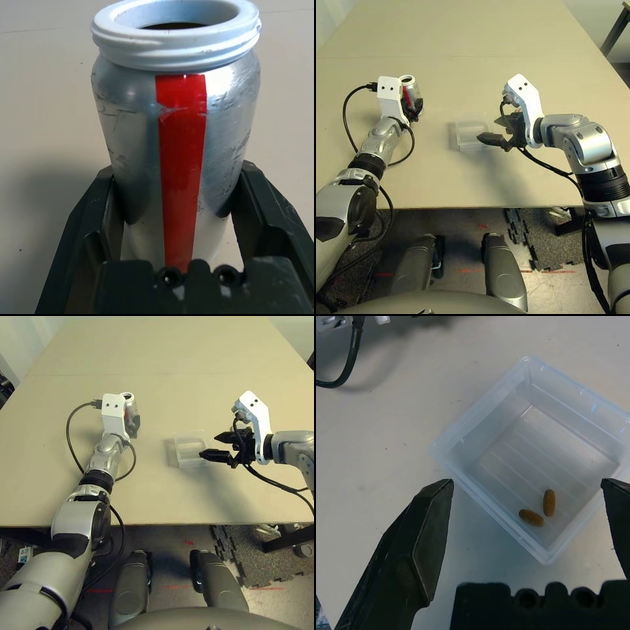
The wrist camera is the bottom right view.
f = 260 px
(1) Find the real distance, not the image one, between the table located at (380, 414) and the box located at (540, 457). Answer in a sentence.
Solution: From the table located at (380, 414) to the box located at (540, 457) it is 15.5 cm.
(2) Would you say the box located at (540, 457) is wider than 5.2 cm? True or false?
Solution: True
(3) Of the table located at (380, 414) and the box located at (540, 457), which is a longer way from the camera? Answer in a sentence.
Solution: As for the table located at (380, 414) and the box located at (540, 457), the farther away is the table.
